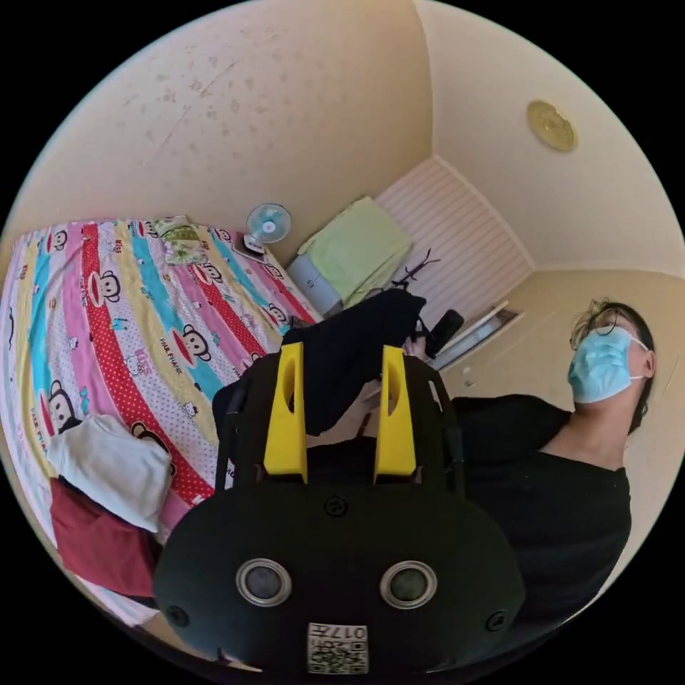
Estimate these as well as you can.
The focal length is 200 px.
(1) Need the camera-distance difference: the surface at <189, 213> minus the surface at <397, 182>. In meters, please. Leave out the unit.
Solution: -1.28
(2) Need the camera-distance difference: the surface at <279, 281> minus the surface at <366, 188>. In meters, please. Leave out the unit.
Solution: -0.55
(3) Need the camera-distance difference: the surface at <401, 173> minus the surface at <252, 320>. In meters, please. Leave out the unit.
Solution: 1.05
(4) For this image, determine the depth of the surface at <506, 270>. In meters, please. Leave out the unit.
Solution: 2.20
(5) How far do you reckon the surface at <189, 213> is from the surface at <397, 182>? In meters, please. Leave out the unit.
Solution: 2.80
